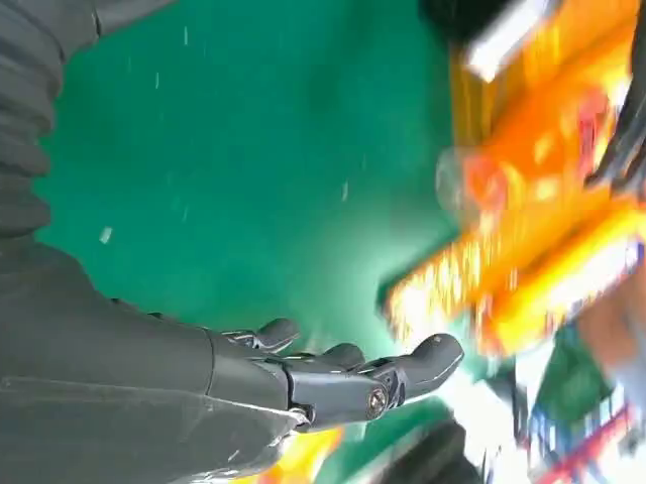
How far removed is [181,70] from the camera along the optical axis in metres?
0.23

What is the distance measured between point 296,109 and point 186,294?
156mm

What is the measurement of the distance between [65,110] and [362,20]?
0.17 meters

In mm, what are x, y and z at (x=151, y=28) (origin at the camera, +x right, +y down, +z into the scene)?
(-80, -100, 208)

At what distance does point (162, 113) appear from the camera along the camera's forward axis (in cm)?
23.6

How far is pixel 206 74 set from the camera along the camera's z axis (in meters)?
0.23

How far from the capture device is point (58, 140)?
0.22 meters

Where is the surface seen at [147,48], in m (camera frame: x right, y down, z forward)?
(-0.083, -0.092, 0.213)

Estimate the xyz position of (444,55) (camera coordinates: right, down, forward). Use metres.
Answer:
(0.087, -0.133, 0.308)

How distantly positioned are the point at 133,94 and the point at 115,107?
0.01m

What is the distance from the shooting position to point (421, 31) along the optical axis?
0.933ft

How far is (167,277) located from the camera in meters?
0.31

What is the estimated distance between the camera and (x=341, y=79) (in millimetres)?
278

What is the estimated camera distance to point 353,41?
0.27 m

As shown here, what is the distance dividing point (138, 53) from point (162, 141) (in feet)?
0.16

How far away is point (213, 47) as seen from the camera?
22.8 cm
